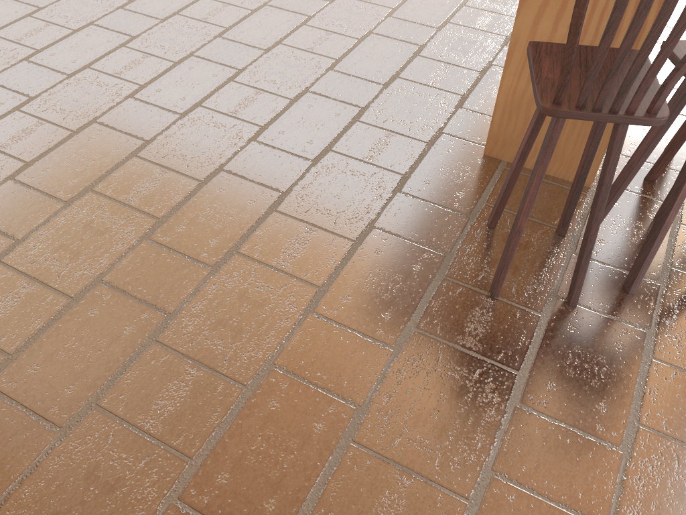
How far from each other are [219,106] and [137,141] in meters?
0.50

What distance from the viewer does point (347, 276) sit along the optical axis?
242 centimetres

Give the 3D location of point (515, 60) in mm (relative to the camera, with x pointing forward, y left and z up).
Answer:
(2611, -758, 867)

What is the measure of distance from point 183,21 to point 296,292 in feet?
8.12

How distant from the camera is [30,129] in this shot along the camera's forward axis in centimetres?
308

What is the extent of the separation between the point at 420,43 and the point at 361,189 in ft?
4.90

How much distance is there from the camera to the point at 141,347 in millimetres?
2172

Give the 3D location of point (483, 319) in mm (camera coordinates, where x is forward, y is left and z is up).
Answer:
(2286, -540, -238)

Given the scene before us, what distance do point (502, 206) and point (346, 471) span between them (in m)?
1.28

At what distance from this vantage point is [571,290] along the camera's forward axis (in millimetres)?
2307

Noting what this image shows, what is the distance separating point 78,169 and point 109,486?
163cm

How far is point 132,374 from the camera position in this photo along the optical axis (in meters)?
2.09

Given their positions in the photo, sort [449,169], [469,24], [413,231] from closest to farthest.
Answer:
[413,231], [449,169], [469,24]

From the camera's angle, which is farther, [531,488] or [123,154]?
[123,154]

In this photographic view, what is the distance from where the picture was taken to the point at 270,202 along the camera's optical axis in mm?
2725

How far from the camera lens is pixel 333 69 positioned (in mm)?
3553

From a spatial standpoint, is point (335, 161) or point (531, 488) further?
point (335, 161)

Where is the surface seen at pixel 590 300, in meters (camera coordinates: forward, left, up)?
(2.36, -0.98, -0.17)

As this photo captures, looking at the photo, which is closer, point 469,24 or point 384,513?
point 384,513

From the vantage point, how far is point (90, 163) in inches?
114

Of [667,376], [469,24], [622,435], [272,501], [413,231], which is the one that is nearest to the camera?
[272,501]

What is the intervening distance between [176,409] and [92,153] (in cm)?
155

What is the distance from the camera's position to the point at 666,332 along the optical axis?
226 cm
